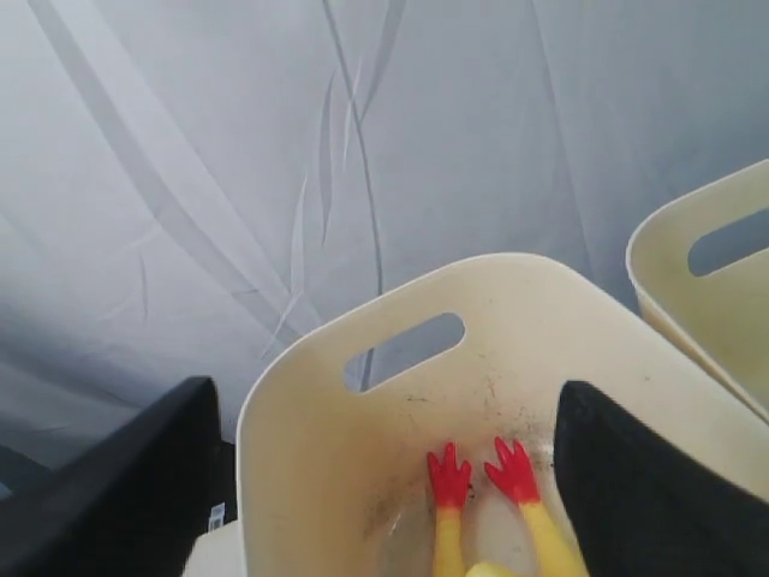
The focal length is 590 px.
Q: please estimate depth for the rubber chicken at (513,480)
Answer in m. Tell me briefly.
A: About 0.354 m from the camera.
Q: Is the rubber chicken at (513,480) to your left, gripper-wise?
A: Nope.
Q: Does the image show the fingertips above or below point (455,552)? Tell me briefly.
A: In the image, the fingertips are above point (455,552).
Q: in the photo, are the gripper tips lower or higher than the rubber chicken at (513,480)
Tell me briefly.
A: The gripper tips are higher in the photo.
